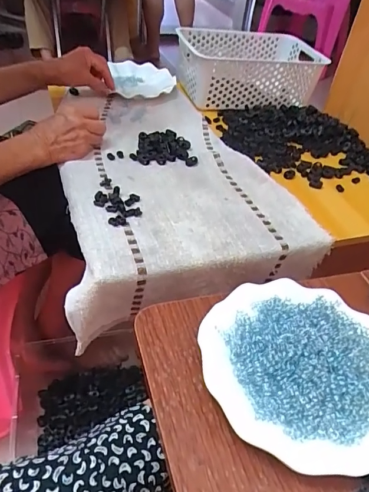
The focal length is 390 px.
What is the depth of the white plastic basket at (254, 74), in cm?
90.1
